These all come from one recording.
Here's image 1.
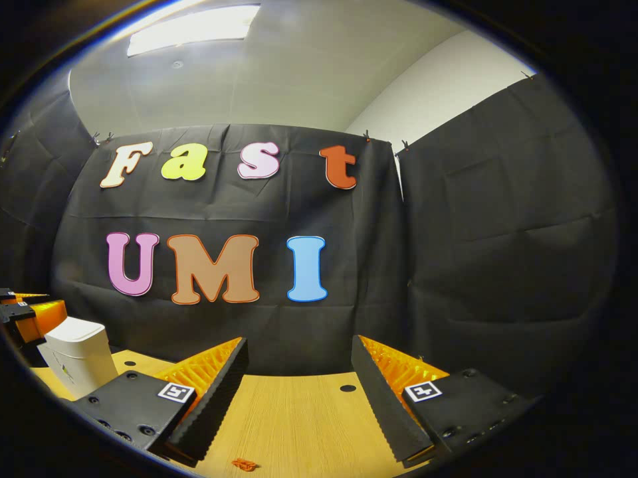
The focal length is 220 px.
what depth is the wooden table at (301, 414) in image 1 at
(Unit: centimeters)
40.6 cm.
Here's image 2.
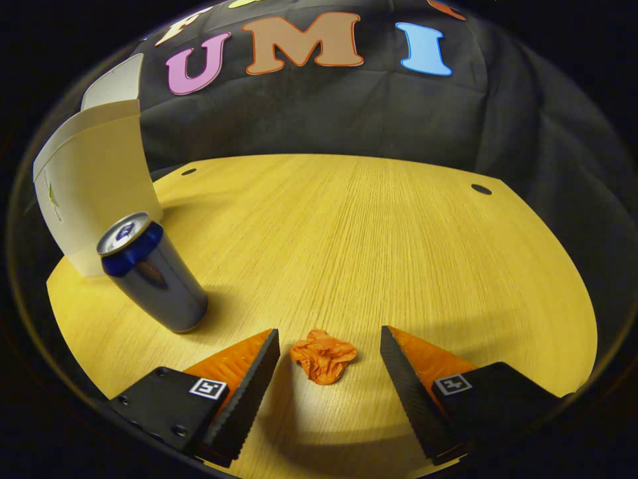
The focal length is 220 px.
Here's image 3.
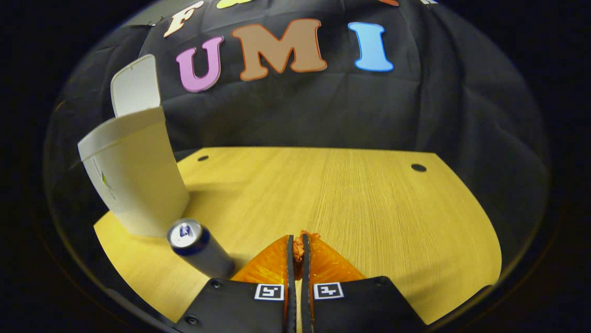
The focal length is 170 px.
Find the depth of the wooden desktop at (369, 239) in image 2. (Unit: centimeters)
26.7 cm.
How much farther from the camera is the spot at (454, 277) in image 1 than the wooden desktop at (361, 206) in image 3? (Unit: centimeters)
36.6 cm.
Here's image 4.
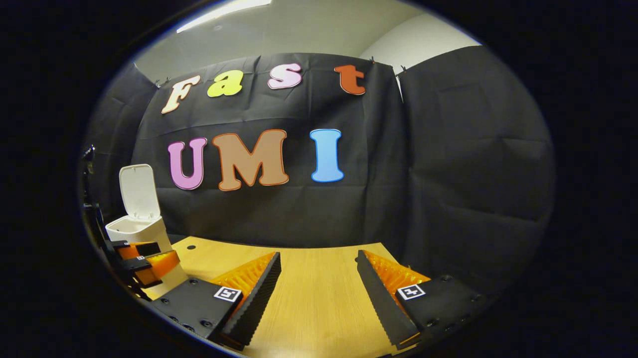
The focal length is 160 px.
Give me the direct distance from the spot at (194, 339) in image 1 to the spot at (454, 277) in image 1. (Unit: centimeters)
102.2 cm.
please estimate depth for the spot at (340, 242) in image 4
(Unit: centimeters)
78.3 cm.
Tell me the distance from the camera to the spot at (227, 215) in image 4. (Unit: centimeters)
73.9 cm.
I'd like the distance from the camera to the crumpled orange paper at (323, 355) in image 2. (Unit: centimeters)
13.8 cm.
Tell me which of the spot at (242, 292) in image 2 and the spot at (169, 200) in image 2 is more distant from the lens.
The spot at (169, 200) in image 2.
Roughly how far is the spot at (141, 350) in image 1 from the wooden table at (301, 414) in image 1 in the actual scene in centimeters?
72.9 cm.
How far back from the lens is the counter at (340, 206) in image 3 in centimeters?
34.3 cm.
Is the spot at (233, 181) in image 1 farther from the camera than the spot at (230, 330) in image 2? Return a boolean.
True
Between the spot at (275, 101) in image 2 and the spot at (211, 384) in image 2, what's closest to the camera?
The spot at (211, 384) in image 2.
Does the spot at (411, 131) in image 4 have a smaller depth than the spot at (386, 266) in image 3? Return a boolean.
False
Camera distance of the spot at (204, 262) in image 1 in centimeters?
72.9 cm.
